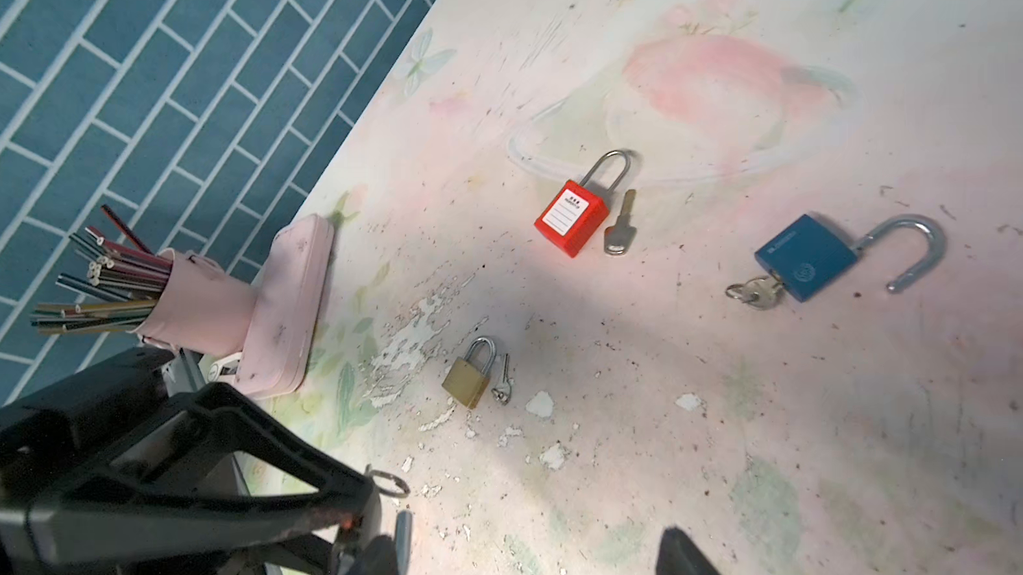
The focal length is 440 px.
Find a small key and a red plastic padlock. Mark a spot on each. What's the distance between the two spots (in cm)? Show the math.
Small key: pixel (620, 233), depth ≈ 33.2 cm
Red plastic padlock: pixel (577, 211), depth ≈ 33.7 cm
Offset across the image ≈ 3.6 cm
Depth offset = 33.7 - 33.2 = 0.5 cm
Straight-line distance = √(offset across the image² + depth offset²) = √(3.6² + 0.5²) = 3.6 cm
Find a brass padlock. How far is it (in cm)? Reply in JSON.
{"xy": [464, 384], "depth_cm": 34.6}
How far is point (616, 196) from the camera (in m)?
0.348
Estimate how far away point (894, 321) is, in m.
0.230
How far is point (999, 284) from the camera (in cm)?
21.4
